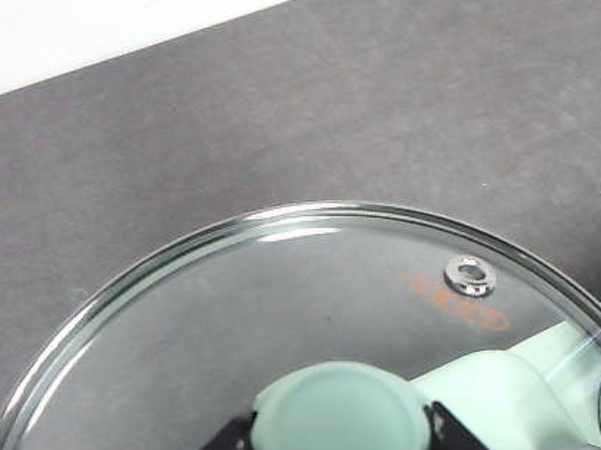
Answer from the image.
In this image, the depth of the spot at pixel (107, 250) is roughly 46.4cm.
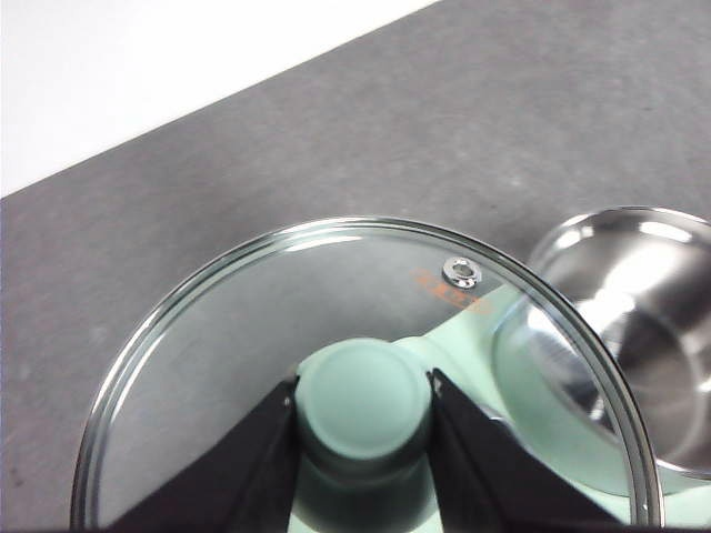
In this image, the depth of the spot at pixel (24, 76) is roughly 43.3cm.
